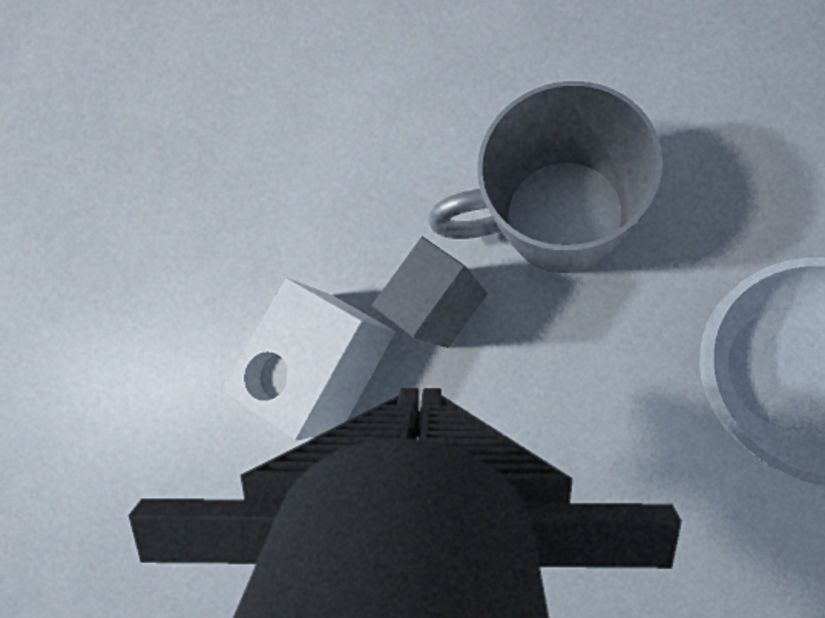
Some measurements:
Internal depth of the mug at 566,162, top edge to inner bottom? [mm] around 70 mm
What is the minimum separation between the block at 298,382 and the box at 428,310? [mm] around 12 mm
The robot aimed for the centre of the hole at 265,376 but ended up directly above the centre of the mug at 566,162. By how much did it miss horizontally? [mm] around 173 mm
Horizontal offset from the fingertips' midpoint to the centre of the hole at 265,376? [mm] around 97 mm
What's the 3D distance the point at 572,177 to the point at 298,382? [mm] around 185 mm
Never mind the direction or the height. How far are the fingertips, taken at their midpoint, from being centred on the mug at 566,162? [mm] around 112 mm
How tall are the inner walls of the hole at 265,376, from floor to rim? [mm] around 14 mm
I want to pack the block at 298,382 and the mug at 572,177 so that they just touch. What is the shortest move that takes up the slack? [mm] around 57 mm
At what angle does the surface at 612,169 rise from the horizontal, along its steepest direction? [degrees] around 84°
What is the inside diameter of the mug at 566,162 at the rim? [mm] around 73 mm
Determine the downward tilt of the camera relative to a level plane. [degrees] around 72°
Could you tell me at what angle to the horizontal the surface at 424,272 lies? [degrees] around 0°
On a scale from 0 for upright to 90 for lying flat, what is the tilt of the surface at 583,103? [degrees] around 3°
